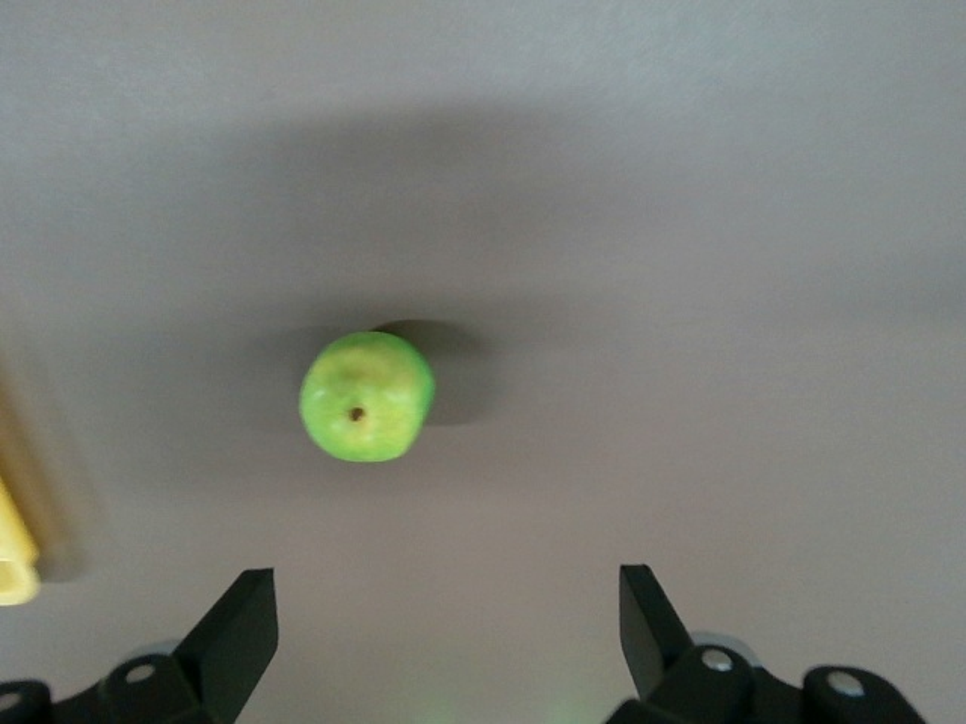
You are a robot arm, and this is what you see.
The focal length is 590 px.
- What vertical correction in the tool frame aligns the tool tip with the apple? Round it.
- Go 2 cm up.
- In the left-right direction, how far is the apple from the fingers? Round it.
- Should be 6 cm to the left.
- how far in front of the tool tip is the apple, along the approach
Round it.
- 18 cm forward.
